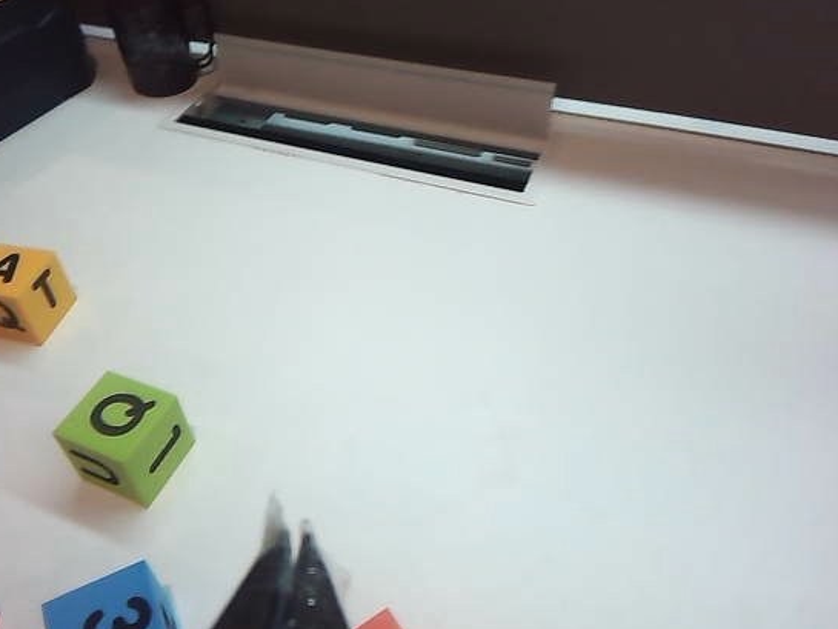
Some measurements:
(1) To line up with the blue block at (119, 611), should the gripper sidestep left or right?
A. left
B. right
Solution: A
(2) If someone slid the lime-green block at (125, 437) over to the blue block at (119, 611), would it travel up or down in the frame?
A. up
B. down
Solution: B
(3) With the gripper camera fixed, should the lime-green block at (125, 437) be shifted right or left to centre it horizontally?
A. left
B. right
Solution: B
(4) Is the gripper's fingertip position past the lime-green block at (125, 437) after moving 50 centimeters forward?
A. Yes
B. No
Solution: A
